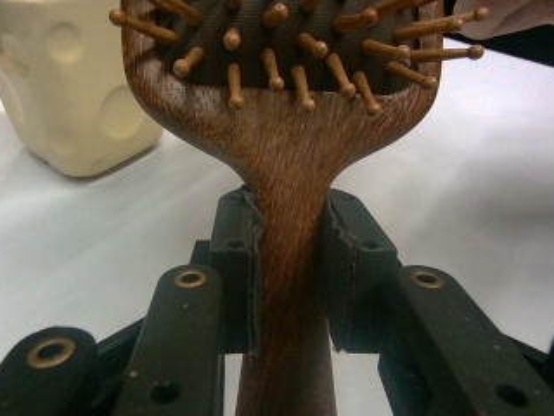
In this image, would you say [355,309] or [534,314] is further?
[534,314]

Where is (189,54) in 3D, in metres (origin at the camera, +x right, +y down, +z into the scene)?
(-0.019, -0.033, 0.080)

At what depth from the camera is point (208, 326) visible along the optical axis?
5.7 cm

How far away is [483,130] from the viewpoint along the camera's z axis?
338mm

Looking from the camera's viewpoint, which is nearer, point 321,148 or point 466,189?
point 321,148

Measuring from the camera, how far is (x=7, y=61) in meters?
0.190

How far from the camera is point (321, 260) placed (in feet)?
0.296

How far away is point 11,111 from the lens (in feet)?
0.744

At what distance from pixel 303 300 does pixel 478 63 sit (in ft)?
1.542

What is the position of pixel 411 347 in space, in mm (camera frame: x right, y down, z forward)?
(22, 23, 63)

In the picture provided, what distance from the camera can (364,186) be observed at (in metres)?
0.265

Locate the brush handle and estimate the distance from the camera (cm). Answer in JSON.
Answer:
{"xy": [286, 260], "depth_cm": 8.9}

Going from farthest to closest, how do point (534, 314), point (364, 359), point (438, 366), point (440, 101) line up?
point (440, 101) → point (534, 314) → point (364, 359) → point (438, 366)

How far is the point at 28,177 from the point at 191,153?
0.358 feet

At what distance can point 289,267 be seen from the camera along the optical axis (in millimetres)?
89

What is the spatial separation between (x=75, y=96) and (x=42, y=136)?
4.1 centimetres

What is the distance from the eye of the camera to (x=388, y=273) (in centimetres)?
7.1

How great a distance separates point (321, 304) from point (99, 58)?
0.606 feet
